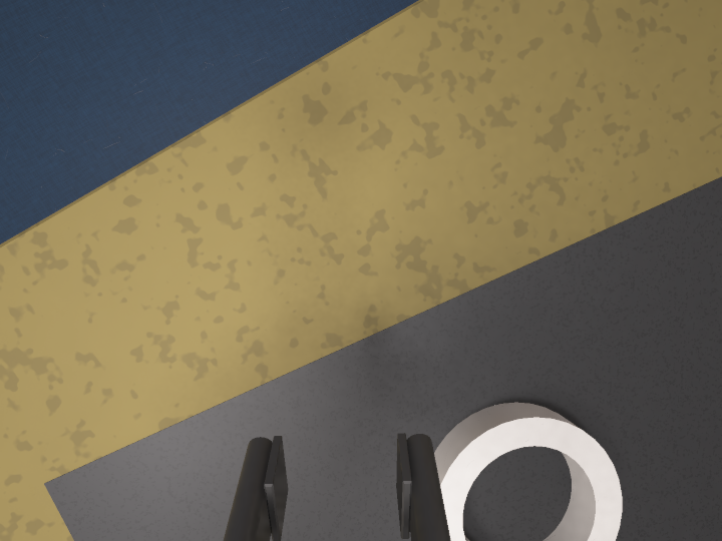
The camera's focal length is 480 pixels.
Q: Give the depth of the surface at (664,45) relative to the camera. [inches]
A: About 11.0 in.
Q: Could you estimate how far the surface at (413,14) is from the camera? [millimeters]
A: 262 mm or so.
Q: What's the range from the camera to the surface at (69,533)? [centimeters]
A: 25.7 cm, roughly.
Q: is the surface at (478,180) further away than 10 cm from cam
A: Yes.
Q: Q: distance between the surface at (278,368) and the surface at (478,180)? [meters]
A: It comes to 0.153 m.
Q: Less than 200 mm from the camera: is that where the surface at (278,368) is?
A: No.
